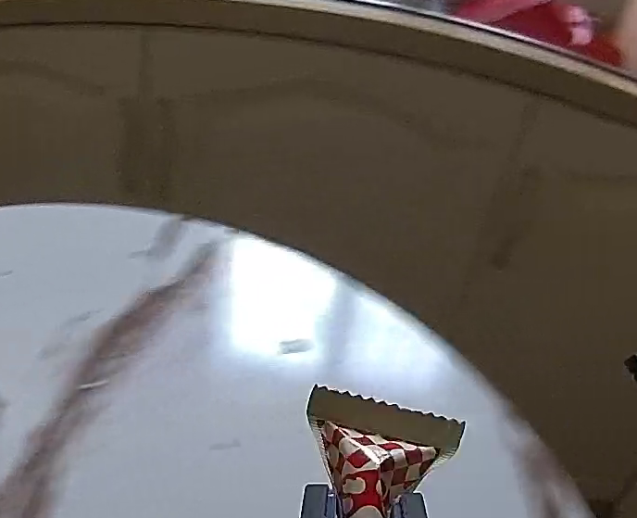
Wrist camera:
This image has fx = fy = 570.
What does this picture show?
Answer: A gripper holds a small red and cream checkered packet over a round, glossy white surface with brown marble-like veins and a wide brown border.
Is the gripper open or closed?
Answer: The gripper is closed around a small packet.
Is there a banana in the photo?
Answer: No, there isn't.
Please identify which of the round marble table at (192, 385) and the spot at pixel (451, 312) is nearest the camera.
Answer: the round marble table at (192, 385)
